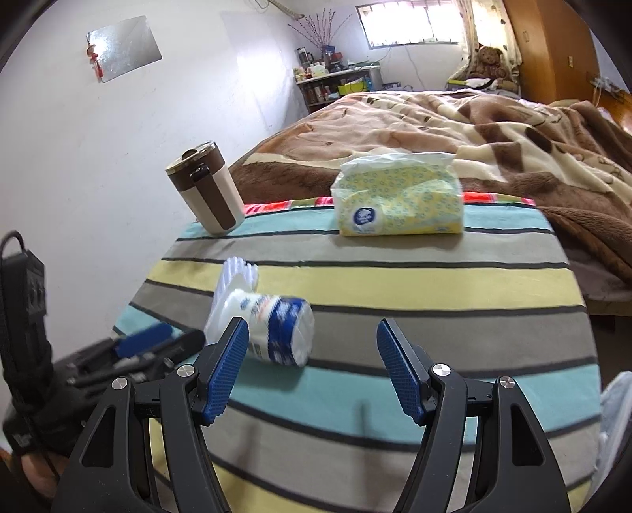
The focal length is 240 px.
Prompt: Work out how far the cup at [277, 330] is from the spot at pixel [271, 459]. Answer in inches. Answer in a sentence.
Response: A string stretched from the cup at [277, 330] to the spot at pixel [271, 459] would measure 3.7 inches.

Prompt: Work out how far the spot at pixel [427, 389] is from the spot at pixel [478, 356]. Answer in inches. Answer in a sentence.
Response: A string stretched from the spot at pixel [427, 389] to the spot at pixel [478, 356] would measure 4.1 inches.

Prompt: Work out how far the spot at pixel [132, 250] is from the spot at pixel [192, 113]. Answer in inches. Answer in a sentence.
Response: A string stretched from the spot at pixel [132, 250] to the spot at pixel [192, 113] would measure 32.5 inches.

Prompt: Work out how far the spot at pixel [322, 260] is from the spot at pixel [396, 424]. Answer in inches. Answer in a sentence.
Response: A string stretched from the spot at pixel [322, 260] to the spot at pixel [396, 424] would measure 6.8 inches.

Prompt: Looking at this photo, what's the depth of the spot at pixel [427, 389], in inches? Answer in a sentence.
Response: The spot at pixel [427, 389] sits 2.6 inches from the camera.

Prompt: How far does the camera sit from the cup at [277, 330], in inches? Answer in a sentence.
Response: The distance from the camera to the cup at [277, 330] comes out to 6.0 inches.

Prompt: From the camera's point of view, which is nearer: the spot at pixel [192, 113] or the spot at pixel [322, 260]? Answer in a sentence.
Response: Measured from the camera, the closer of the spot at pixel [192, 113] and the spot at pixel [322, 260] is the spot at pixel [322, 260].

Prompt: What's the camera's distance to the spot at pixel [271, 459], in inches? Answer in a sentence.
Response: The camera sees the spot at pixel [271, 459] at a depth of 4.9 inches.

